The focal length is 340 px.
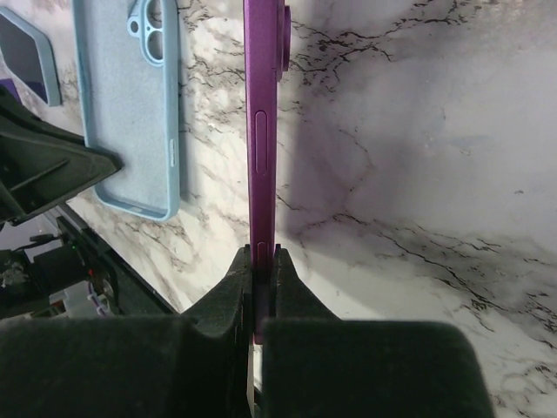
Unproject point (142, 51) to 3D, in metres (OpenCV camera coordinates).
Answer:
(-0.086, -0.099, 0.211)

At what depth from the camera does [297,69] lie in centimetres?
15.4

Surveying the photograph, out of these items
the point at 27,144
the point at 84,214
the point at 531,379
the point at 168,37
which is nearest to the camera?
the point at 531,379

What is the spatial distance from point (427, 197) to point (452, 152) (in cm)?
2.0

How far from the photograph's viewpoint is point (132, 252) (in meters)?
0.387

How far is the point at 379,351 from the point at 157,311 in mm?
420

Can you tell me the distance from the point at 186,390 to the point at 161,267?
0.327m

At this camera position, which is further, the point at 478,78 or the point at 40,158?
the point at 40,158

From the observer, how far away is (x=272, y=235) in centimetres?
10.6

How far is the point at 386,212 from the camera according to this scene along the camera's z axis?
148 millimetres

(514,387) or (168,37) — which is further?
(168,37)

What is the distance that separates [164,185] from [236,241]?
0.066 metres

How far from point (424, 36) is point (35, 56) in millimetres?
398

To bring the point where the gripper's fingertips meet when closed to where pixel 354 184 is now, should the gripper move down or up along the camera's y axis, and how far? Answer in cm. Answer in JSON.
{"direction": "up", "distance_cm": 3.2}

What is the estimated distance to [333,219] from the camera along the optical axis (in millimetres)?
170

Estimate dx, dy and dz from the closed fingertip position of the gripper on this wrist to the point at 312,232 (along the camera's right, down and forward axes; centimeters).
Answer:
(2.3, -0.8, 3.4)

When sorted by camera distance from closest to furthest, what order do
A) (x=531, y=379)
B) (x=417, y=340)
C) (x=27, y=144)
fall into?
(x=417, y=340), (x=531, y=379), (x=27, y=144)

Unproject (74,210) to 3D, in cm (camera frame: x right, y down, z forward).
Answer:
(-30.7, -0.1, 50.3)

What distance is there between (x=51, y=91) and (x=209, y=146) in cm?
26.3

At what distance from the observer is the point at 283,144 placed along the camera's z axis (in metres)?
0.176

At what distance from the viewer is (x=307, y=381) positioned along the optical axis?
3.0 centimetres

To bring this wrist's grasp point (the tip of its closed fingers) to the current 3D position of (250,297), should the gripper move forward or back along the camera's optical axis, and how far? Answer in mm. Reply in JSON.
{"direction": "back", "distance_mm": 56}

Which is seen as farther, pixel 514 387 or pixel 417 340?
pixel 514 387

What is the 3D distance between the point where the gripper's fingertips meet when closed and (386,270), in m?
0.057

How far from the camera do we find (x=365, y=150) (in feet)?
0.476

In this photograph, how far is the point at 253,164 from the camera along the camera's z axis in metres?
0.092

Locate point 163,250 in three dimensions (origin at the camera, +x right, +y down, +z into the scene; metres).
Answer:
(-0.113, 0.038, 0.327)
